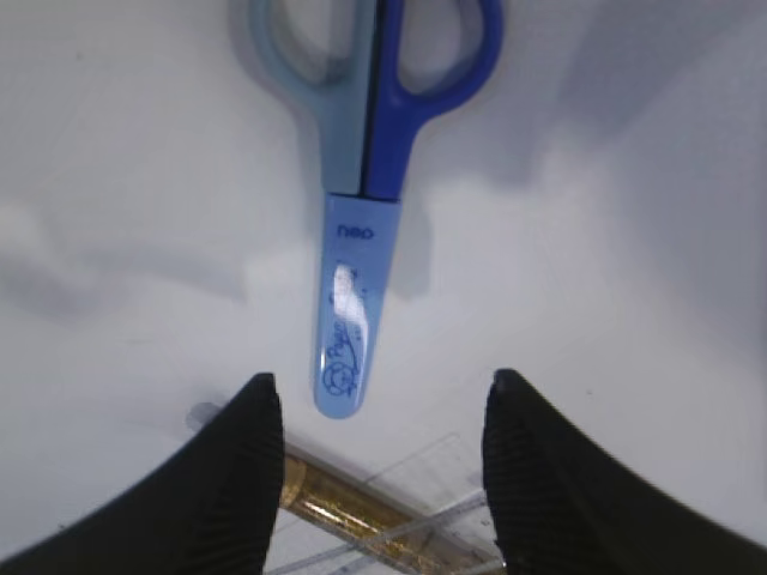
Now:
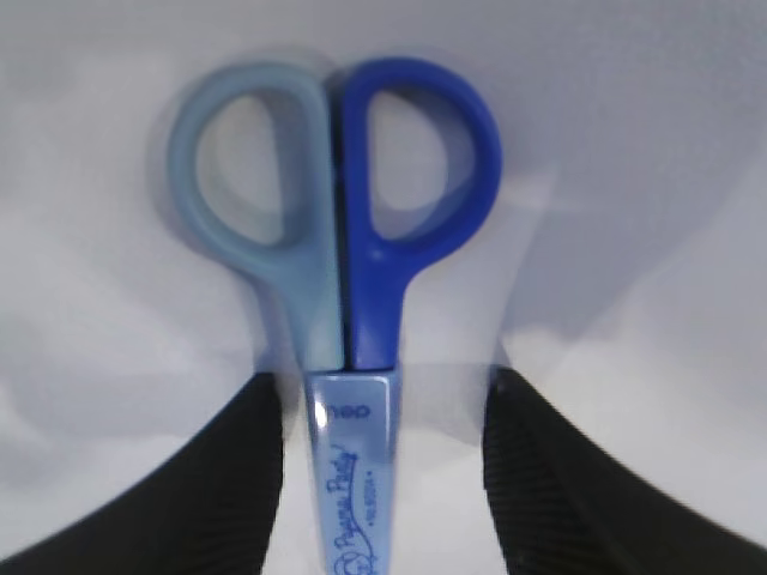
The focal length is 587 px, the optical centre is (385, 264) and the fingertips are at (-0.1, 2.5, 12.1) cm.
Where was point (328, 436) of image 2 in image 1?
[336, 251]
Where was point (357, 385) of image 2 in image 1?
[366, 210]
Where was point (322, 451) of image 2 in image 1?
[330, 264]
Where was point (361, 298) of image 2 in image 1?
[379, 137]
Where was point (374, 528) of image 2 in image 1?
[360, 343]
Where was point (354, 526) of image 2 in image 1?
[345, 338]
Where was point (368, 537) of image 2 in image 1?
[355, 350]
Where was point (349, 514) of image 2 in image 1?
[342, 326]
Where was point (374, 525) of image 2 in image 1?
[361, 339]
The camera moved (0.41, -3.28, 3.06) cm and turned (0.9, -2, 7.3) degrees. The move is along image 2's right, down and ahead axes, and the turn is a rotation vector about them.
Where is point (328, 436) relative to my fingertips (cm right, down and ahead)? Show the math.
Match in image 1: (336, 251)
Lens distortion: small
Without the rotation = (336, 251) rotated by (-0.9, 2, -7.3) degrees = (356, 265)
Disparity in y = 265 - 436 = -171 px
Pixels from centre = 265 - 264 = 1 px
Depth = (focal length * move down - pixels from centre * move ahead) / disparity = (587 * (-3.28) - 1 * 3.06) / (-171) = (-1925.36 - 3.06) / (-171) = -1928.42 / (-171) = 11.3 cm
Right of the camera = (x - centre x) * depth / focal length = (328 - 385) * 11.3 / 587 = -1.1 cm
Down from the camera = (y - centre y) * depth / focal length = (436 - 264) * 11.3 / 587 = 3.3 cm
Offset = (right, down, depth) - fingertips = (-1.1, 3.3, 11.3) - (-0.1, 2.5, 12.1) = (-1.0, 0.8, -0.8) cm
Between the fingers? yes
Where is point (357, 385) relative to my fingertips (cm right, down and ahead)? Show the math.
Match in image 1: (366, 210)
Lens distortion: small
Without the rotation = (366, 210) rotated by (-0.9, 2, -7.3) degrees = (380, 221)
Disparity in y = 221 - 385 = -164 px
Pixels from centre = 221 - 264 = -43 px
Depth = (focal length * move down - pixels from centre * move ahead) / disparity = (587 * (-3.28) - (-43) * 3.06) / (-164) = (-1925.36 - (-131.58)) / (-164) = -1793.78 / (-164) = 10.9 cm
Right of the camera = (x - centre x) * depth / focal length = (357 - 385) * 10.9 / 587 = -0.5 cm
Down from the camera = (y - centre y) * depth / focal length = (385 - 264) * 10.9 / 587 = 2.2 cm
Offset = (right, down, depth) - fingertips = (-0.5, 2.2, 10.9) - (-0.1, 2.5, 12.1) = (-0.4, -0.3, -1.2) cm
Between the fingers? yes
